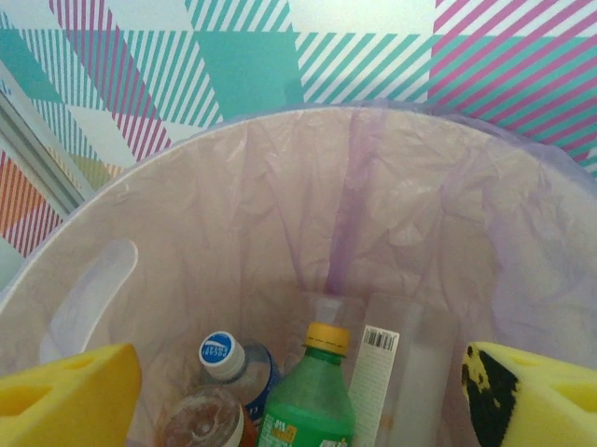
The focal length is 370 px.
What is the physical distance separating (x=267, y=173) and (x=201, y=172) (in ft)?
0.154

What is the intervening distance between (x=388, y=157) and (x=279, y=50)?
10.5 cm

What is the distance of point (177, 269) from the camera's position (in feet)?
0.885

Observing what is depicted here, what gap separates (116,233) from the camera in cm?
22.8

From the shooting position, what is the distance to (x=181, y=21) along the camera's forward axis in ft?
0.896

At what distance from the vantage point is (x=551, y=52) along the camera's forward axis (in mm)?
173

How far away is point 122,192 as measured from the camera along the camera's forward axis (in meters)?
0.226

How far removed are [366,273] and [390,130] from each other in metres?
0.136

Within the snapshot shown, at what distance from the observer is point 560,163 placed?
16.5cm

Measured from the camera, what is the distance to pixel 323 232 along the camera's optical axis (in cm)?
29.9

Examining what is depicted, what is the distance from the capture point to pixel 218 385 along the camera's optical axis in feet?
0.895

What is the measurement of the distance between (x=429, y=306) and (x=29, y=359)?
0.257m

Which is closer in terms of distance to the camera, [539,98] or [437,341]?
[539,98]

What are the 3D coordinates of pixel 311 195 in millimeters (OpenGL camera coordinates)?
(13, 22, -277)

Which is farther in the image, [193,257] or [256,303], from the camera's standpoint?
[256,303]

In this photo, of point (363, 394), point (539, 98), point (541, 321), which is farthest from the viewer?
point (363, 394)

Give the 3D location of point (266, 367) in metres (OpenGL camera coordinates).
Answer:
(-0.023, -0.116, -0.297)

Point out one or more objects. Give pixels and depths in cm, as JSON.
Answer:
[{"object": "bin", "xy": [233, 213], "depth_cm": 28.1}, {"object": "green bottle", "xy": [307, 398], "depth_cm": 23.4}]
